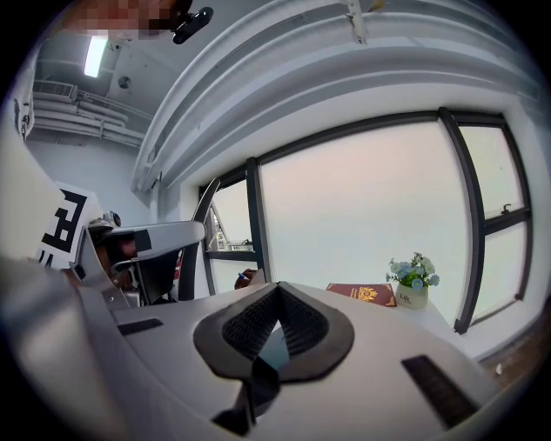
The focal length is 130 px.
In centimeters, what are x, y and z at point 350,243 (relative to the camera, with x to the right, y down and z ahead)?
(50.2, 15.9, 80.4)

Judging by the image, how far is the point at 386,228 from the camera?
689 mm

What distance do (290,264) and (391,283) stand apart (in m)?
0.724

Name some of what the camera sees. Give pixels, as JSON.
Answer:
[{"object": "small white flower pot", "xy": [413, 295]}]

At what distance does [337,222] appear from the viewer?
0.849 metres

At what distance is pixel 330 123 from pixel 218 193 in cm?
134.1

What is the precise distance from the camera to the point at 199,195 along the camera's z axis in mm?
1580

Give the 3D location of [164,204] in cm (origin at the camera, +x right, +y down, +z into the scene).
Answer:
(-172.9, -24.0, 170.9)

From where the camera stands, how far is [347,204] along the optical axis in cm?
81.5

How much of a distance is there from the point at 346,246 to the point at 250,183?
92.6 centimetres

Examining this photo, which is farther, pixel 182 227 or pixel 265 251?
pixel 265 251

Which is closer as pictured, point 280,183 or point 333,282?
point 333,282

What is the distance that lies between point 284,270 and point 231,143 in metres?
1.118

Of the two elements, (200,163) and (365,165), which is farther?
(200,163)

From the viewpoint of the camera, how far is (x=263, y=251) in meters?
1.062

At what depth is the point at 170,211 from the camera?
157.2 cm

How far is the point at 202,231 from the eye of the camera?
0.151m

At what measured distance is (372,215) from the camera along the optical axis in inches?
28.80
